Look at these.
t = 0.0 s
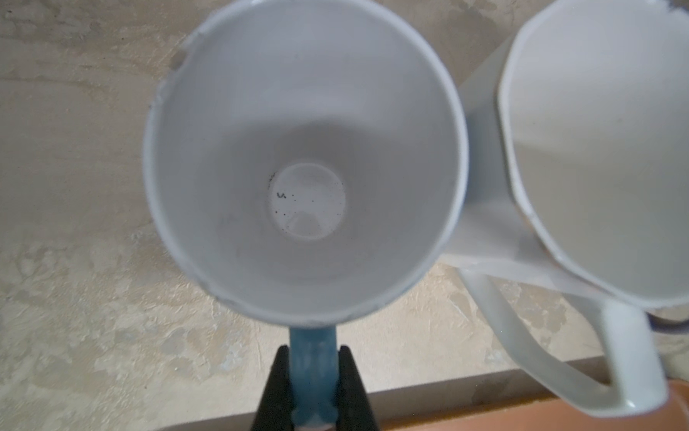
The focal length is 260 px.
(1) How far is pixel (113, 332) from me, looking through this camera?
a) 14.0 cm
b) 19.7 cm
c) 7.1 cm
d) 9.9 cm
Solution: a
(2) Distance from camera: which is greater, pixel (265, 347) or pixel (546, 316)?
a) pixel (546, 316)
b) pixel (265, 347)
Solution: a
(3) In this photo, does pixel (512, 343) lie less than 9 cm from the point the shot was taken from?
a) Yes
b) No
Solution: b
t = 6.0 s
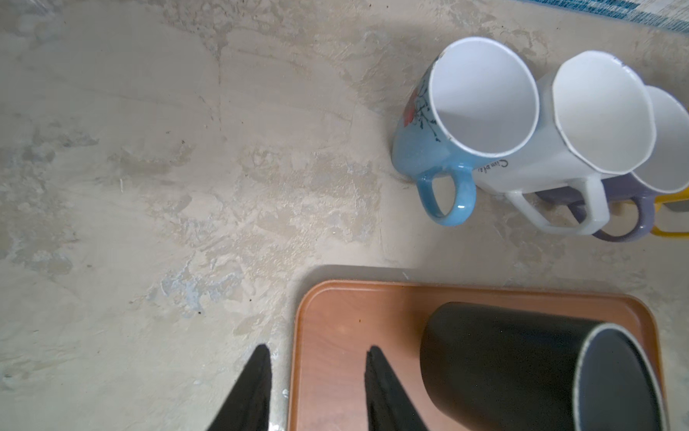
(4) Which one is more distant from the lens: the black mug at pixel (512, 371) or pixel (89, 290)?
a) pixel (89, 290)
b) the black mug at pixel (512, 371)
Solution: a
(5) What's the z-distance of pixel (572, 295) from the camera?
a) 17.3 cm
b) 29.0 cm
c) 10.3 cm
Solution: b
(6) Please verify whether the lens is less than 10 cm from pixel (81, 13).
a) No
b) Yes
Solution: a
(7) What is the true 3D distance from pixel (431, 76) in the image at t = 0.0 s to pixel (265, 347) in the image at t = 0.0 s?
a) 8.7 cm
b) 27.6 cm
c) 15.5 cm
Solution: c
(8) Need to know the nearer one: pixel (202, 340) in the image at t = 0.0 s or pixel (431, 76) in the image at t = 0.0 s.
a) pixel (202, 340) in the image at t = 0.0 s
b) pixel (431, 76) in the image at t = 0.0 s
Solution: b
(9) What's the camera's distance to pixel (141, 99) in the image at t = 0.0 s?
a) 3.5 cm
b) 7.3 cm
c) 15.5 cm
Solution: c
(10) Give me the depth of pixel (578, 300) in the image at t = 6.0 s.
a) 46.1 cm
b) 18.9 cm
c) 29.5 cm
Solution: c
